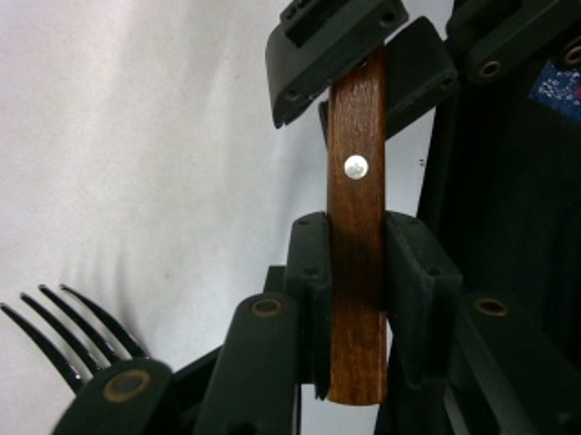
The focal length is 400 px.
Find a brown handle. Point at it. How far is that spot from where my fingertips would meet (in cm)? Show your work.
Where the fingertips would meet: pixel (356, 244), depth: about 11.4 cm
Brown handle: pixel (356, 100), depth: about 8.7 cm
Forward = object depth - fingertip depth = 8.7 - 11.4 = -2.7 cm
Right of the fingertips: about -0.2 cm
Down from the fingertips: about -3.3 cm
Total distance = sqrt(forward^2 + right^2 + down^2) = sqrt((-2.7)^2 + (-0.2)^2 + (-3.3)^2) = 4.3 cm
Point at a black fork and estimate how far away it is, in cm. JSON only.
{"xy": [59, 361], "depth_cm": 12.6}
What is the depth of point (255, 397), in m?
0.049
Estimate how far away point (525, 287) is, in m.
0.201
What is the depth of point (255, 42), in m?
0.147
